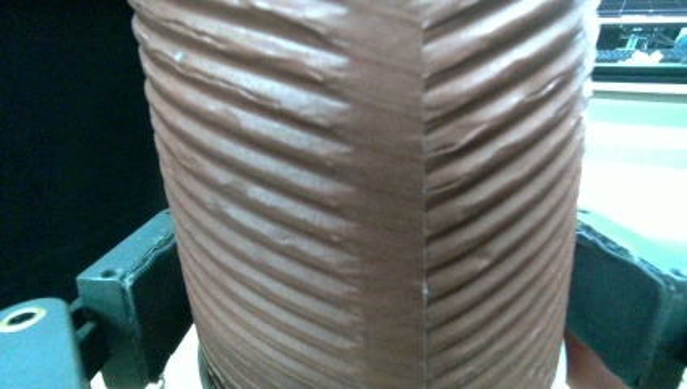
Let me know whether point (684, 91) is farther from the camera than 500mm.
yes

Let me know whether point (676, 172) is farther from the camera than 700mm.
yes

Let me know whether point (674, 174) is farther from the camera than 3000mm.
no

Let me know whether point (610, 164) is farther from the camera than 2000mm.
no

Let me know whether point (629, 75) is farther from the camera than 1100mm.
no

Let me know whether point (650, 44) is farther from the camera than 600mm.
yes

